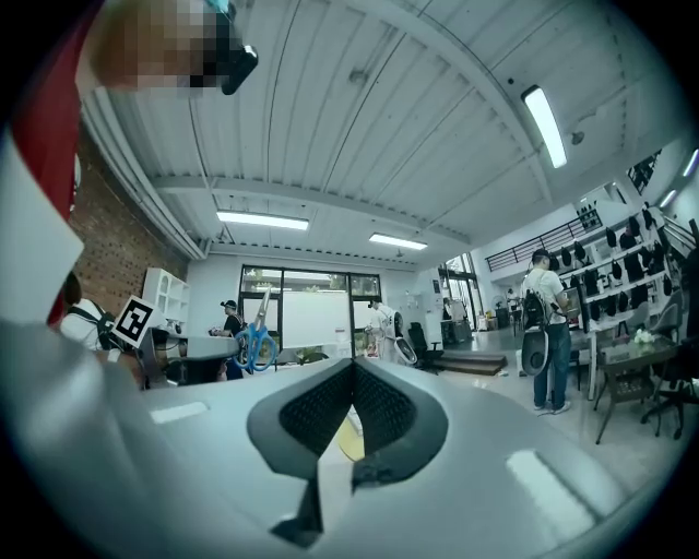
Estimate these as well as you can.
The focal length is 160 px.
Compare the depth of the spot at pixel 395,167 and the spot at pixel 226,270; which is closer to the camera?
spot at pixel 395,167

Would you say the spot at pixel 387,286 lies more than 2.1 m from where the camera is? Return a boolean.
true

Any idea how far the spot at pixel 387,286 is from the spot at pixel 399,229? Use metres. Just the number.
1.78

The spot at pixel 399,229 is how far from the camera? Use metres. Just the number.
2.89

